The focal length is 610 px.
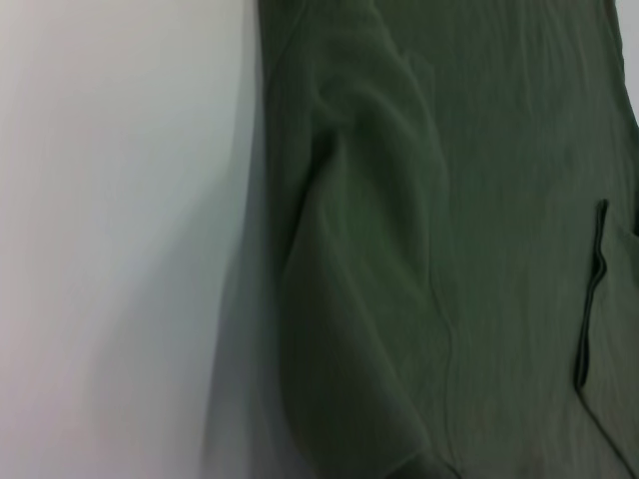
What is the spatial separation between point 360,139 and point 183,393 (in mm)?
121

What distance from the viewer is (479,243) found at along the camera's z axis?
315 millimetres

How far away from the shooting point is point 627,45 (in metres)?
0.645

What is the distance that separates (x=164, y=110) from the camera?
0.179 metres

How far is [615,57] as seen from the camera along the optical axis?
1.897 ft

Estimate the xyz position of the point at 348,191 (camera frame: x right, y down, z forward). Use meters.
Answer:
(0.014, -0.020, 0.231)

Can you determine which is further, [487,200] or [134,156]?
[487,200]

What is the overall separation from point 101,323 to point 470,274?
7.82 inches

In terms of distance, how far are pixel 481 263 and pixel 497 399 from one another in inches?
2.65

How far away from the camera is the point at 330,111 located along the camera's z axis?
0.228 metres

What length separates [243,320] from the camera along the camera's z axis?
0.188 metres

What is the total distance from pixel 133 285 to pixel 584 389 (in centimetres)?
31.8

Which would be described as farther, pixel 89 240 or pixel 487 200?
pixel 487 200

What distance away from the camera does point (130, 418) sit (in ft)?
0.507

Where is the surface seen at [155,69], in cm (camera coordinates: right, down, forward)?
(-4.6, -5.1, 18.0)

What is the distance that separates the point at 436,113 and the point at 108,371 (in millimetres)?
214

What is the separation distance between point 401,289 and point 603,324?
24.0cm

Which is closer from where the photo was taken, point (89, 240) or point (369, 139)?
point (89, 240)

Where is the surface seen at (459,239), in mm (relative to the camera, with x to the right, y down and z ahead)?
(72, -1, 299)

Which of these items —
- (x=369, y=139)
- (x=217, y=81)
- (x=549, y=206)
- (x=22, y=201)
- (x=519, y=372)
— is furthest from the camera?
(x=549, y=206)

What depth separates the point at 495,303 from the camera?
317 mm

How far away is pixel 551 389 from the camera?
35.1cm

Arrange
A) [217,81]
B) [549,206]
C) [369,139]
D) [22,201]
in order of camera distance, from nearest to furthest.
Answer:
[22,201], [217,81], [369,139], [549,206]
